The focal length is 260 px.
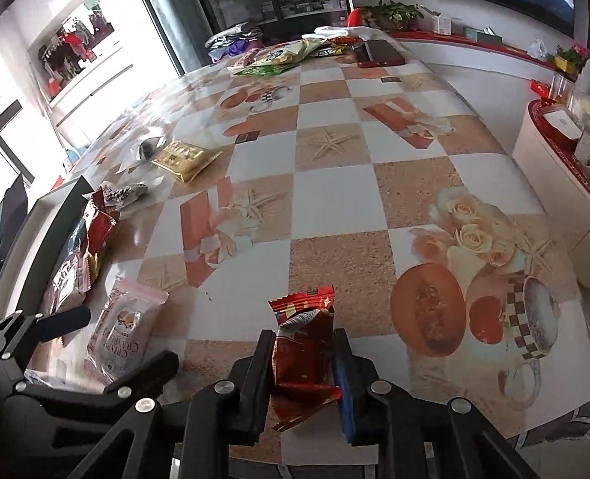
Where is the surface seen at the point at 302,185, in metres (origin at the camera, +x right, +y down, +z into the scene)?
(0.005, -0.040, 0.194)

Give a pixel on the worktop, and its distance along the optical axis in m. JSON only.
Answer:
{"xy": [344, 216], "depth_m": 0.168}

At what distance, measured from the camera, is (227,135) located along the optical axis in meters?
0.274

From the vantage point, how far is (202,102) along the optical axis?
37.6cm

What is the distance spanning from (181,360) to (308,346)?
0.296ft

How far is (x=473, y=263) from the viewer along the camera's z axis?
124mm

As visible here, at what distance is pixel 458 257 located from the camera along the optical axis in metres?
0.130

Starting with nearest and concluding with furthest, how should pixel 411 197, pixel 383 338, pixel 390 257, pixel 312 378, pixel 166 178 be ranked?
pixel 312 378 → pixel 383 338 → pixel 390 257 → pixel 411 197 → pixel 166 178

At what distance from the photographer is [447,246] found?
0.136 m

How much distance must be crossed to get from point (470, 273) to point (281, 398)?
0.382 feet

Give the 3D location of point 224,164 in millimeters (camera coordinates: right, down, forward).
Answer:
(-66, -72, 238)

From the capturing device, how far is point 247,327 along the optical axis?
0.139m

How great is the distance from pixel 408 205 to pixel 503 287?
0.080 metres

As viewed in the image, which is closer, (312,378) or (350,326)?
(312,378)

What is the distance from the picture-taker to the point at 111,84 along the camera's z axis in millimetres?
1347

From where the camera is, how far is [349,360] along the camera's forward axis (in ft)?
0.276

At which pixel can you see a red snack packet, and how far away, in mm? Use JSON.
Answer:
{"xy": [303, 353], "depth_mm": 91}

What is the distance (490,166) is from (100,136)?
0.767 metres

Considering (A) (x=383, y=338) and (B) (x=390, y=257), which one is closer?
(A) (x=383, y=338)
